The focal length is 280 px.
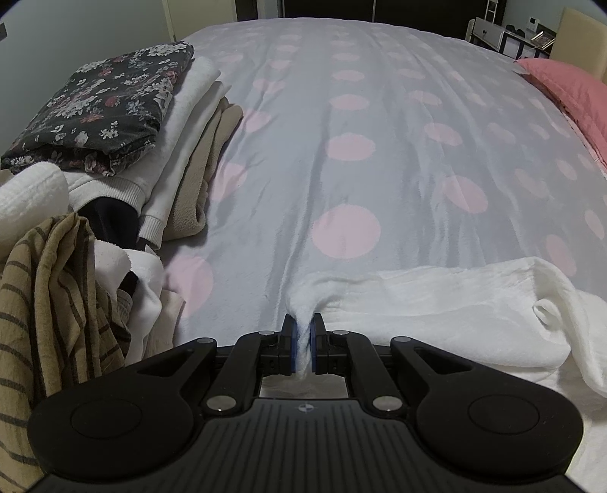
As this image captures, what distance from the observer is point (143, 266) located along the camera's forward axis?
19.8 centimetres

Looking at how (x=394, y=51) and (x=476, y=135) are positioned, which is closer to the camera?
(x=476, y=135)

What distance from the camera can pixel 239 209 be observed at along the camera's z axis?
0.306m

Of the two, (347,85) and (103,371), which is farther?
(347,85)

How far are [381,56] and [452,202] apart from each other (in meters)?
0.576

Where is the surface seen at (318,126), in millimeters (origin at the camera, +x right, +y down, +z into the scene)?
(17, -194, 399)

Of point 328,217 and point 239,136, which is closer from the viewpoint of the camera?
point 328,217

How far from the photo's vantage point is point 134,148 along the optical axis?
186 mm

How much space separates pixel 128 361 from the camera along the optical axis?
0.492 ft

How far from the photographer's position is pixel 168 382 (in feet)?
0.208

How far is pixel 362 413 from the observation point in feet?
0.186

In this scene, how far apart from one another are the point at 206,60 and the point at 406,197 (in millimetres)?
351

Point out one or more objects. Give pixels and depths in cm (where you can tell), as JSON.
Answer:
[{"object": "tan striped cloth", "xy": [57, 303]}, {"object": "grey bedcover", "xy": [379, 152], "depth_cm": 36.6}]

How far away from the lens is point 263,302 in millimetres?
248

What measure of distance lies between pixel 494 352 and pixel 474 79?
0.802 metres

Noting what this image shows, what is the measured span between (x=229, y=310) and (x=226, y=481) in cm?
21.4

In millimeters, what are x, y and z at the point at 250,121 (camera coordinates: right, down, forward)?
(-90, -212, 410)

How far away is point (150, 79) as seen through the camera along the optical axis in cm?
23.0
